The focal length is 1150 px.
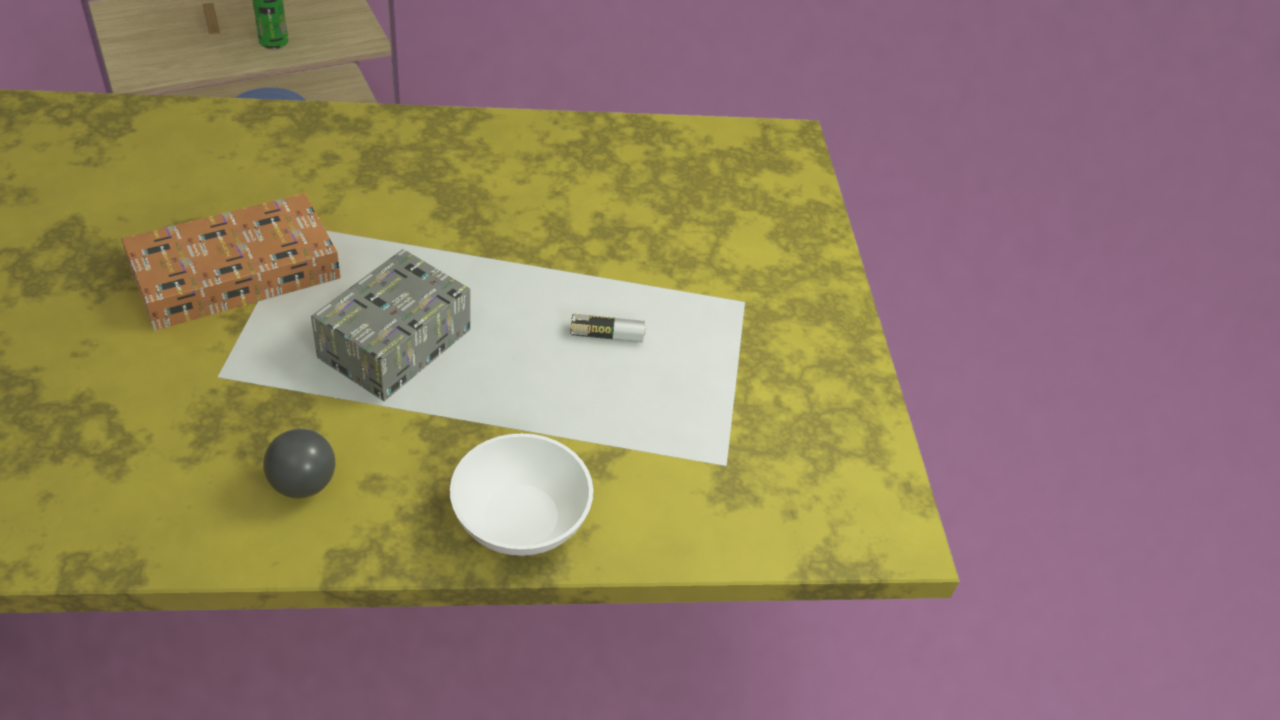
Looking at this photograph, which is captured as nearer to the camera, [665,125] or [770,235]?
[770,235]

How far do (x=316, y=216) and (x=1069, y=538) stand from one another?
1.30 meters

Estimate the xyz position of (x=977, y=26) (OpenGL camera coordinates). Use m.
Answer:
(0.852, 0.842, -2.913)

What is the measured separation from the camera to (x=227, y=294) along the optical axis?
3.511 feet

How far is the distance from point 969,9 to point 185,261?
2422 millimetres

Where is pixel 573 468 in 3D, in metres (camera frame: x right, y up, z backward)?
(-0.055, -0.090, -0.961)

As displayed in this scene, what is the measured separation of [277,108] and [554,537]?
0.66 metres

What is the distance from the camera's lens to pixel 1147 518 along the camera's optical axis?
6.192ft

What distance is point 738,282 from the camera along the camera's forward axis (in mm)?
1182

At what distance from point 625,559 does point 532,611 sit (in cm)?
75.7

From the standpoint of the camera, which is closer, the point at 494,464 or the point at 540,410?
the point at 494,464

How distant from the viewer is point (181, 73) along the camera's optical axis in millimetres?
2053

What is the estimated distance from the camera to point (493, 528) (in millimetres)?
944

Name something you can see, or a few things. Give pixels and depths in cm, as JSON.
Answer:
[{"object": "box", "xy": [392, 323], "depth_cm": 101.7}, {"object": "bowl", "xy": [521, 493], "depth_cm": 97.1}]

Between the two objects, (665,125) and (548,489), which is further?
(665,125)

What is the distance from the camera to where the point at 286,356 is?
1052 millimetres

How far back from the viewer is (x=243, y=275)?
1.06 meters

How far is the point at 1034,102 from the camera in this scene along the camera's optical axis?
106.33 inches
